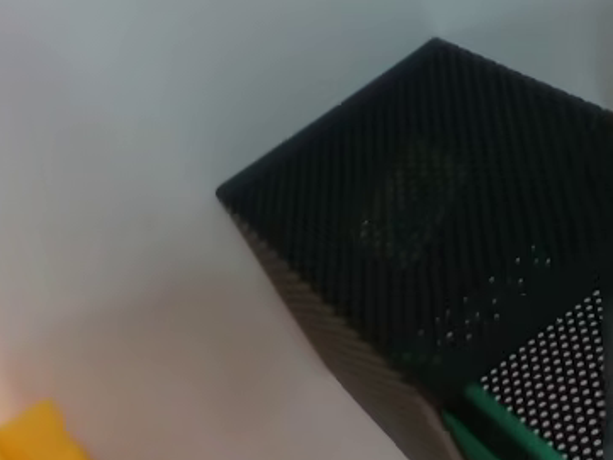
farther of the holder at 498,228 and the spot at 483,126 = the spot at 483,126
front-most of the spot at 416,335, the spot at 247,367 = the spot at 416,335
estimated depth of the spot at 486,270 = 186 millimetres
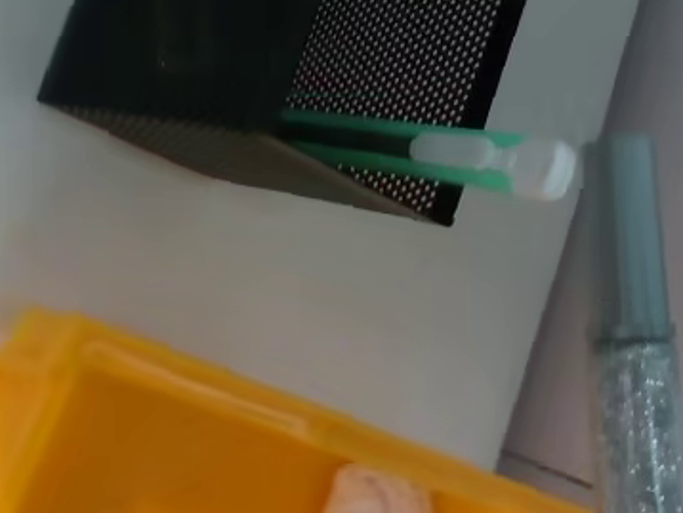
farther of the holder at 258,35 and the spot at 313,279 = the spot at 313,279
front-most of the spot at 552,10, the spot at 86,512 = the spot at 86,512
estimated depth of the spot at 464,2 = 331 millimetres
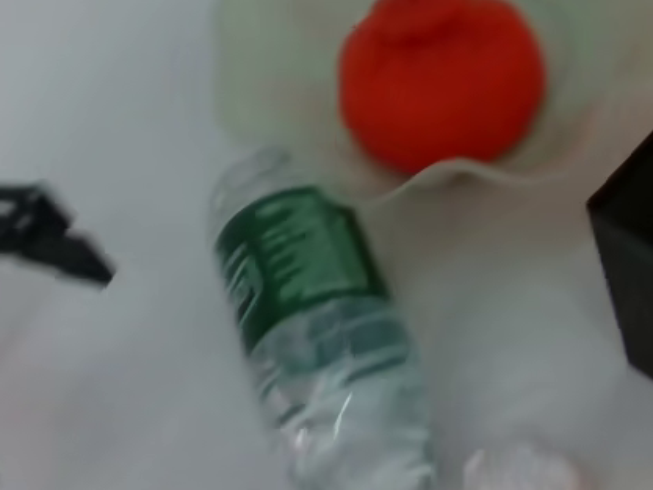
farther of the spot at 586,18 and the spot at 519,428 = the spot at 586,18
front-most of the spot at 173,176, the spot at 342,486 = the spot at 342,486
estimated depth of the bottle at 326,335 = 324 millimetres
